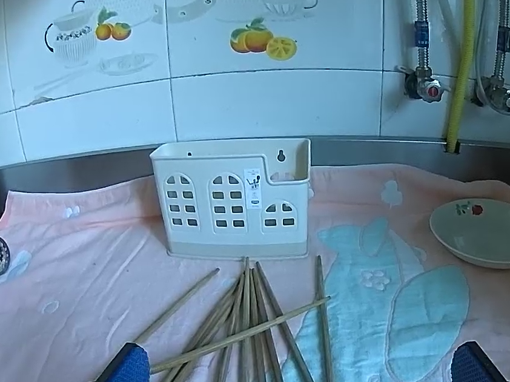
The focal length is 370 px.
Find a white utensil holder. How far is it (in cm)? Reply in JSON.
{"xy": [232, 197], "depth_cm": 43.6}
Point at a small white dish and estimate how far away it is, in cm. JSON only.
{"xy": [498, 235], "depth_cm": 49.4}
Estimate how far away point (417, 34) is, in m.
0.461
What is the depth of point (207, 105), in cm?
54.6
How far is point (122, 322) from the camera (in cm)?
37.5
